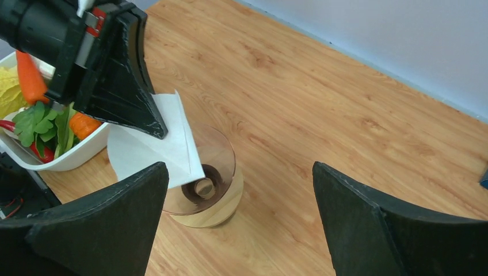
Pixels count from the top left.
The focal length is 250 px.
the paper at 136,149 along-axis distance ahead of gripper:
2.6 in
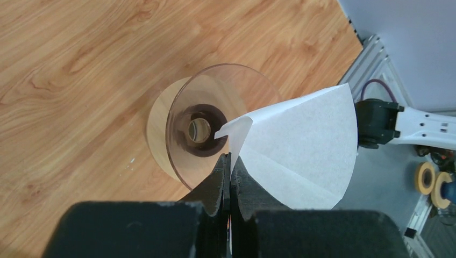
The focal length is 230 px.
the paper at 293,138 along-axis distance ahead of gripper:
0.3 in
